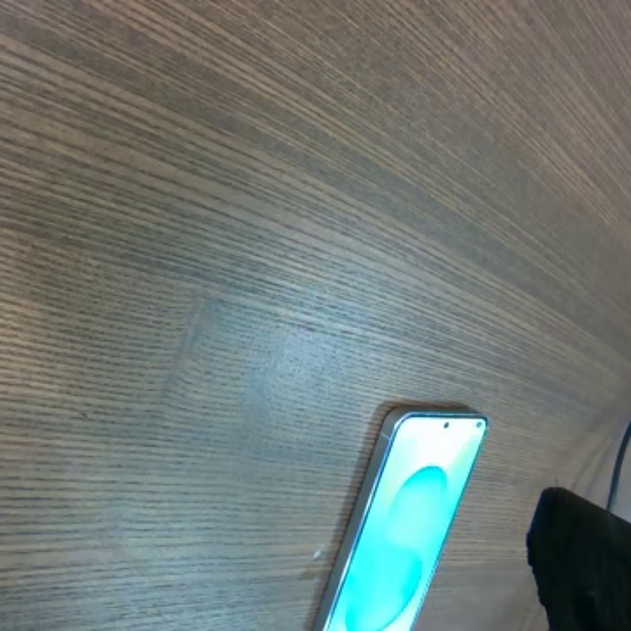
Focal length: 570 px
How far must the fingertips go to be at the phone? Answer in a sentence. From the end effector fingertips to the phone it is 177mm.
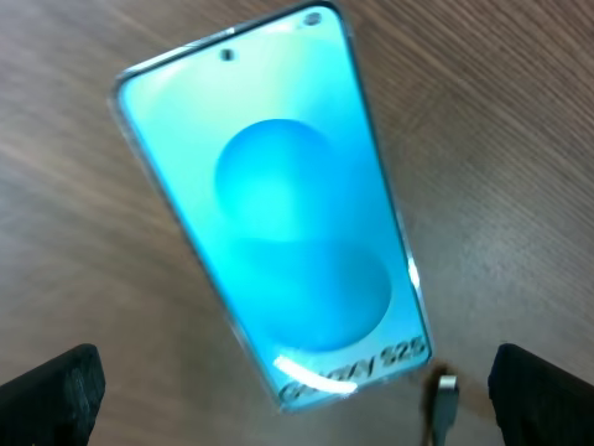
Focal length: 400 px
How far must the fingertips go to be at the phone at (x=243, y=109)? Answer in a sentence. From the end effector fingertips to the phone it is 72mm.
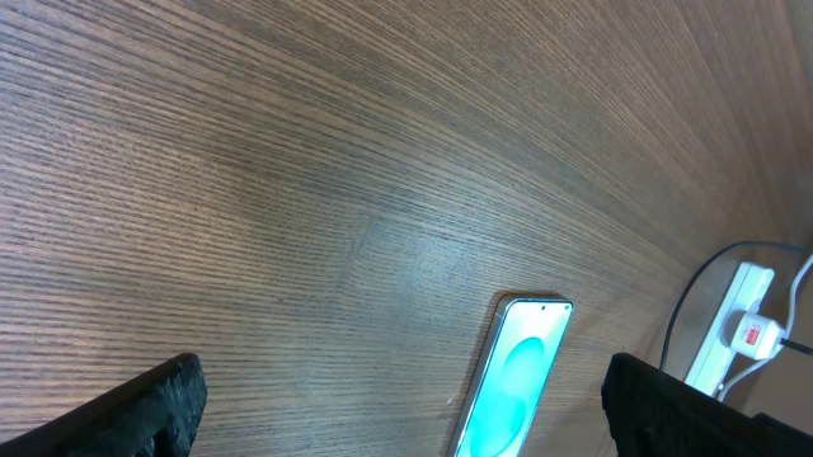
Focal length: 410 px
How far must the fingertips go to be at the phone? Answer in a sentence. From the end effector fingertips to the phone it is 177mm.
